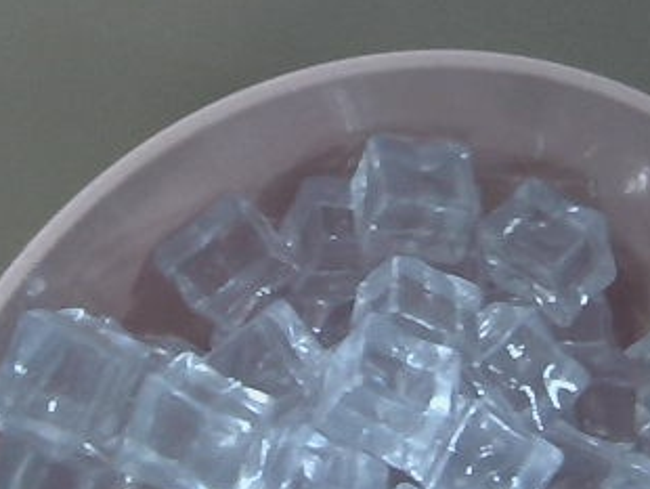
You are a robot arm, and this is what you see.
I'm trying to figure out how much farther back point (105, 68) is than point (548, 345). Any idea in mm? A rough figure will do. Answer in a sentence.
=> Depth difference is 40 mm.
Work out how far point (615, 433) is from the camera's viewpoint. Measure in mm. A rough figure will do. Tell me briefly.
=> Maybe 242 mm.
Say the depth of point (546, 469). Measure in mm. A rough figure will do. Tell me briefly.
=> Roughly 215 mm from the viewpoint.
